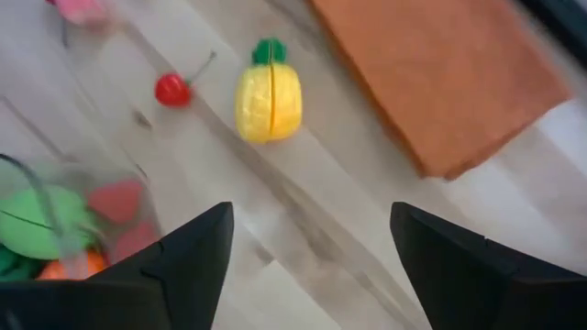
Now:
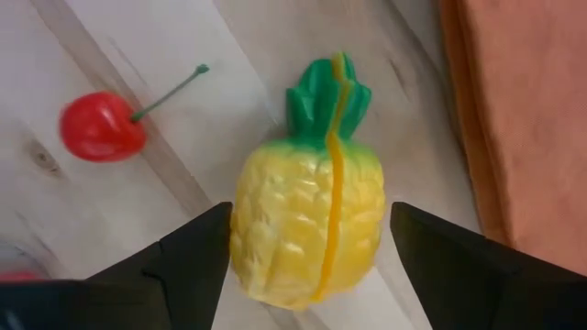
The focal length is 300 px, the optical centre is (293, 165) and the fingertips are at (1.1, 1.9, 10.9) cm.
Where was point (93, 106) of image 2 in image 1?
[169, 78]
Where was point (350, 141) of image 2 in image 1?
[283, 60]
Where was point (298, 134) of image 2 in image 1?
[259, 64]
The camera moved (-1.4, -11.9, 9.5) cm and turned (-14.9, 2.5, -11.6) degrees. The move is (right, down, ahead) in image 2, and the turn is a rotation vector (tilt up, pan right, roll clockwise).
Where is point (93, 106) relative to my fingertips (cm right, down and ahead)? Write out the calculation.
In image 1: (169, 78)
Lens distortion: small
Without the rotation = (169, 78) rotated by (14.9, -2.5, 11.6) degrees = (167, -48)
Shift in y = -48 - 106 = -154 px
Pixels from centre = -48 - 165 = -213 px
Depth = (focal length * move down - pixels from centre * move ahead) / shift = (300 * (-11.9) - (-213) * 9.5) / (-154) = (-3570 - (-2023.5)) / (-154) = -1546.5 / (-154) = 10.0 cm
Right of the camera = (x - centre x) * depth / focal length = (93 - 293) * 10.0 / 300 = -6.7 cm
Down from the camera = (y - centre y) * depth / focal length = (106 - 165) * 10.0 / 300 = -2.0 cm
From the fingertips = (right, down, depth) - fingertips = (-6.7, -2.0, 10.0) - (1.1, 1.9, 10.9) = (-7.8, -3.9, -0.9) cm
Between the fingers? no
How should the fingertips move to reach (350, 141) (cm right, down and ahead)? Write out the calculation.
In image 1: (283, 60)
Lens distortion: small
Without the rotation = (283, 60) rotated by (14.9, -2.5, 11.6) degrees = (301, -40)
Shift in y = -40 - 141 = -181 px
Pixels from centre = -40 - 165 = -205 px
Depth = (focal length * move down - pixels from centre * move ahead) / shift = (300 * (-11.9) - (-205) * 9.5) / (-181) = (-3570 - (-1947.5)) / (-181) = -1622.5 / (-181) = 9.0 cm
Right of the camera = (x - centre x) * depth / focal length = (350 - 293) * 9.0 / 300 = 1.7 cm
Down from the camera = (y - centre y) * depth / focal length = (141 - 165) * 9.0 / 300 = -0.7 cm
From the fingertips = (right, down, depth) - fingertips = (1.7, -0.7, 9.0) - (1.1, 1.9, 10.9) = (0.6, -2.6, -1.9) cm
Between the fingers? no
